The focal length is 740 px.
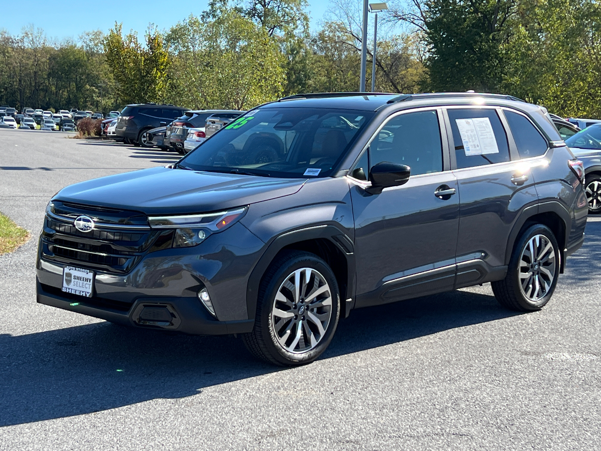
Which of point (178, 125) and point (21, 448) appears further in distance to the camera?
point (178, 125)

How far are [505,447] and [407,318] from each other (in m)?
2.66

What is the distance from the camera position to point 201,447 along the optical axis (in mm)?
3689

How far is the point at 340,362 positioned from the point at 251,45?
4166 cm

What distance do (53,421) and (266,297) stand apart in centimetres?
146

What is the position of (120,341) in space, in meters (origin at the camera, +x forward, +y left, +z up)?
(5.46, 1.32, -0.85)

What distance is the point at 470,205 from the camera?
5.93 meters

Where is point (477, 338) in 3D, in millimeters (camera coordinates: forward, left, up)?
(5824, -1391, -888)

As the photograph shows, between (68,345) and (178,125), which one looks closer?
(68,345)

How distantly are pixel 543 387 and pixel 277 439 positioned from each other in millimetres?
1901

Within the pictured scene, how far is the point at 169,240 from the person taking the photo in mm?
4500

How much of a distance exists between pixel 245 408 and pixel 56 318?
8.02 feet

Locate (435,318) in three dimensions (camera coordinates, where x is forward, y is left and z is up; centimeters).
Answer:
(647, -118, -81)

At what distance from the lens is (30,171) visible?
62.4 feet

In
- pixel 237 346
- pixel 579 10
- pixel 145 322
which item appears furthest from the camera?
pixel 579 10

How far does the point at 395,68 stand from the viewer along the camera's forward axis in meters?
61.4

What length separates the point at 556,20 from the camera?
1380 inches

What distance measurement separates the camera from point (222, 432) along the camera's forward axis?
3.87m

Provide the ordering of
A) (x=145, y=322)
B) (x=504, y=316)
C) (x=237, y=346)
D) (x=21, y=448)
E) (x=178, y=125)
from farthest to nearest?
(x=178, y=125)
(x=504, y=316)
(x=237, y=346)
(x=145, y=322)
(x=21, y=448)

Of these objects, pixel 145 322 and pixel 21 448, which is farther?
pixel 145 322

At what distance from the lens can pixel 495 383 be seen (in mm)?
4746

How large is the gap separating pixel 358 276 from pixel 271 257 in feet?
2.66

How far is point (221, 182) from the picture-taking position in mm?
5086
